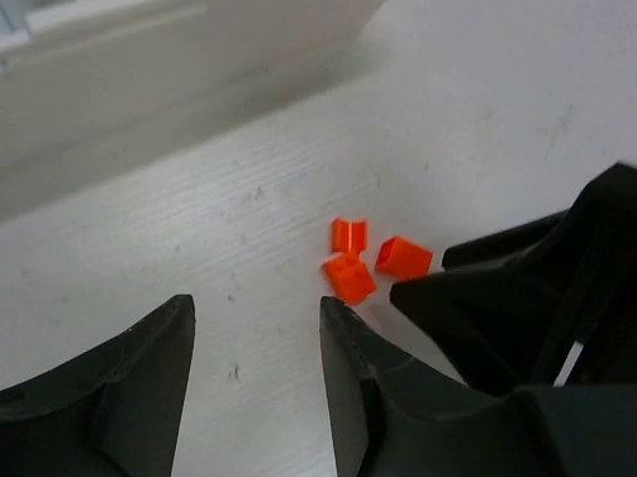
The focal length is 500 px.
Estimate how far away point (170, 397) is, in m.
0.118
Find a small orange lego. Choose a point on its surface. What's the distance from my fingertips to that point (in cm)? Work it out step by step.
Where the fingertips would meet: at (263, 306), depth ≈ 14.9 cm
Small orange lego: at (402, 258), depth ≈ 25.0 cm
Forward = object depth - fingertip depth = 25.0 - 14.9 = 10.1 cm
Right of the fingertips ≈ 6.6 cm
Down from the fingertips ≈ -1.3 cm
Total distance = sqrt(forward^2 + right^2 + down^2) = sqrt(10.1^2 + 6.6^2 + (-1.3)^2) = 12.1 cm
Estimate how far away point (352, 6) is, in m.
0.249
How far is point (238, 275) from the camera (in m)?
0.242
